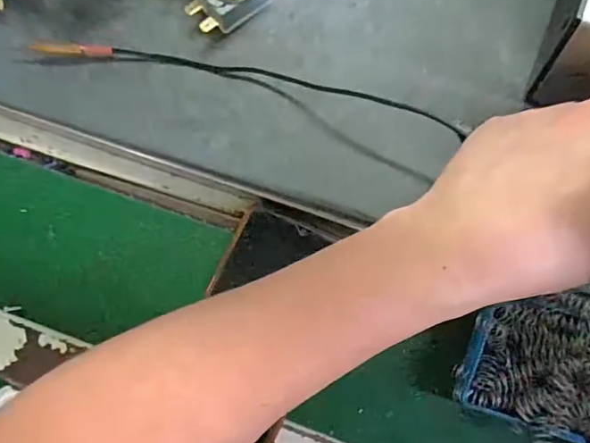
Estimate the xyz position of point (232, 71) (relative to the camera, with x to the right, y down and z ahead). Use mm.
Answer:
(-38, -92, 331)

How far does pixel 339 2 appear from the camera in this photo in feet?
1.077

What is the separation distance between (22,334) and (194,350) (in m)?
0.195

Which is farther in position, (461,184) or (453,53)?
(453,53)

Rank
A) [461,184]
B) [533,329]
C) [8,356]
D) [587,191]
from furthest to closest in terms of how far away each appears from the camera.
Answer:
[8,356]
[533,329]
[461,184]
[587,191]

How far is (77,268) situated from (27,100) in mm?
114

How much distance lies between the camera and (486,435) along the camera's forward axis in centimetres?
29.3

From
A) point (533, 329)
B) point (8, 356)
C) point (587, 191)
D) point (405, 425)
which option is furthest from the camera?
point (8, 356)

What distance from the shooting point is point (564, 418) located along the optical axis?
0.860ft

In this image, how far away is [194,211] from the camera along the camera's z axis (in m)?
0.351

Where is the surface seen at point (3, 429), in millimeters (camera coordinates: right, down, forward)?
(-117, 84, 210)

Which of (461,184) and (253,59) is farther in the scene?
(253,59)

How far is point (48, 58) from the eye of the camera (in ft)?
1.155

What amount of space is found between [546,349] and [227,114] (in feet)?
0.758

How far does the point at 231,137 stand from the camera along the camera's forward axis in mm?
323

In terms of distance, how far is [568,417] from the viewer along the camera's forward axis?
0.261 metres

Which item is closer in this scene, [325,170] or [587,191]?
[587,191]

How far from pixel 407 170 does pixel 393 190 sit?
0.047ft

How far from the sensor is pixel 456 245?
20.1 cm

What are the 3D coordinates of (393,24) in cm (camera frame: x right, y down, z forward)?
(6.1, -11.9, 32.2)

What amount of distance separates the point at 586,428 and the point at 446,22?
0.805 feet

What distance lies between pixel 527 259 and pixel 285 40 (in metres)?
0.205

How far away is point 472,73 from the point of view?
31.0 centimetres
